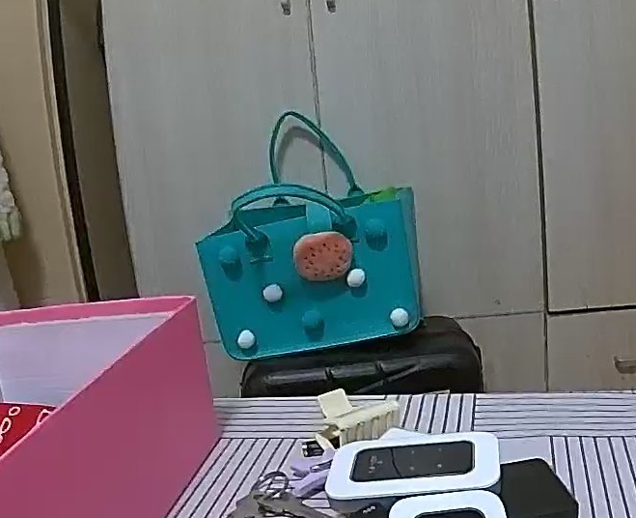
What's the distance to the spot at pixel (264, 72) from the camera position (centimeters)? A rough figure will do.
Around 119 centimeters
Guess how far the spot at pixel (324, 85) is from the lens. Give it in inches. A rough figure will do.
Around 47 inches
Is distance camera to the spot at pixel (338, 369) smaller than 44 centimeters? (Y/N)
N
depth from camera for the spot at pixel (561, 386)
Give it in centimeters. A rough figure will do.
Around 125 centimeters
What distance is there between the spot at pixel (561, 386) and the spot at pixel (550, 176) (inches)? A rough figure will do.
Around 15 inches
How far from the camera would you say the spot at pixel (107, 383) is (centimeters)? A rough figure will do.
Around 39 centimeters
